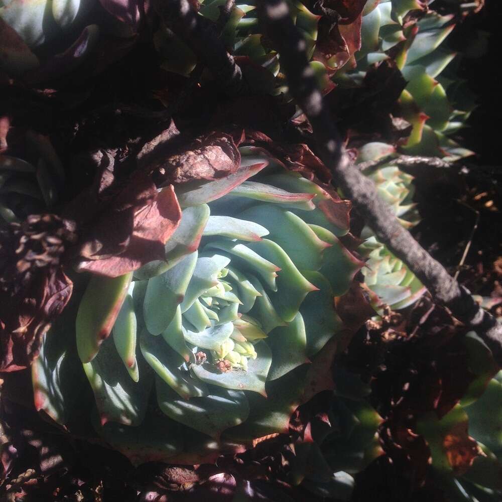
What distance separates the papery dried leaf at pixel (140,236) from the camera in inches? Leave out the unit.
12.1
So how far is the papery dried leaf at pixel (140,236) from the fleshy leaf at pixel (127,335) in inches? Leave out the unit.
1.8
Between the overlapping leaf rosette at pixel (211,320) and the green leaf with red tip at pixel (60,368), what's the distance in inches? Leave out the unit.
2.6
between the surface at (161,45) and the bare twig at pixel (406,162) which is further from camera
bare twig at pixel (406,162)
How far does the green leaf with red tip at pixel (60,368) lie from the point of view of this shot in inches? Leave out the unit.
13.6
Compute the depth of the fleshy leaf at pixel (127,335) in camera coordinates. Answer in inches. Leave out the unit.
13.0
